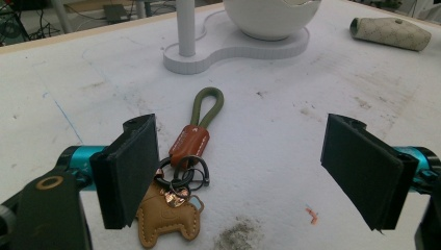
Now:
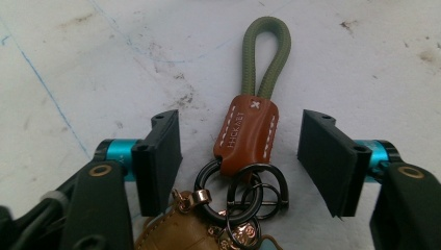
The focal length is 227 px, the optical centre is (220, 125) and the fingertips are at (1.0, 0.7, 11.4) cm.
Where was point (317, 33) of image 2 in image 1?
[242, 97]
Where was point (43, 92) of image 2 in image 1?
[66, 123]
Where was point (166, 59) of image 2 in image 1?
[147, 108]
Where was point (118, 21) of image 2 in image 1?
[119, 87]
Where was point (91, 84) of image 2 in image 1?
[98, 120]
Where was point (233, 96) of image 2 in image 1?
[184, 126]
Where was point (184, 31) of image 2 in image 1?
[160, 94]
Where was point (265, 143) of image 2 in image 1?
[198, 149]
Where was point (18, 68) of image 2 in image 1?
[52, 110]
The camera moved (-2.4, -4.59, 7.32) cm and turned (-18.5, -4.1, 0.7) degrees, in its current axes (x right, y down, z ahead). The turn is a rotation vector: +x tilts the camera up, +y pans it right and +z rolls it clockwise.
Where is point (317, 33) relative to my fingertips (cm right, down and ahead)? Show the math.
In image 1: (242, 97)
Lens distortion: small
With the camera's turn undone = (242, 97) rotated by (18.5, 4.1, -0.7) degrees = (261, 15)
Disparity in x = 261 − 317 = -56 px
Pixels from centre = 261 − 220 = 41 px
Depth = (focal length × move right − pixels from centre × move ahead) / disparity = (227 × (-2.4) − 41 × 7.32) / (-56) = (-544.8 − 300.12) / (-56) = -844.92 / (-56) = 15.1 cm
Right of the camera = (x − centre x) × depth / focal length = (317 − 220) × 15.1 / 227 = 6.5 cm
Down from the camera = (y − centre y) × depth / focal length = (33 − 125) × 15.1 / 227 = -6.1 cm
Offset = (right, down, depth) − fingertips = (6.5, -6.1, 15.1) − (1.0, 0.7, 11.4) = (5.5, -6.8, 3.7) cm
Between the fingers? no
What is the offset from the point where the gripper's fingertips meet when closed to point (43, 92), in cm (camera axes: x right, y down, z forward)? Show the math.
In image 1: (66, 123)
Lens distortion: small
With the camera's turn undone = (66, 123) rotated by (18.5, 4.1, -0.7) degrees = (81, 51)
Disparity in y = 51 − 92 = -41 px
Pixels from centre = 51 − 125 = -74 px
Depth = (focal length × move down − pixels from centre × move ahead) / disparity = (227 × (-4.59) − (-74) × 7.32) / (-41) = (-1041.93 − (-541.68)) / (-41) = -500.25 / (-41) = 12.2 cm
Right of the camera ≈ -9.7 cm
Down from the camera ≈ -1.8 cm
Offset = (right, down, depth) − fingertips = (-9.7, -1.8, 12.2) − (1.0, 0.7, 11.4) = (-10.7, -2.5, 0.8) cm
Between the fingers? no
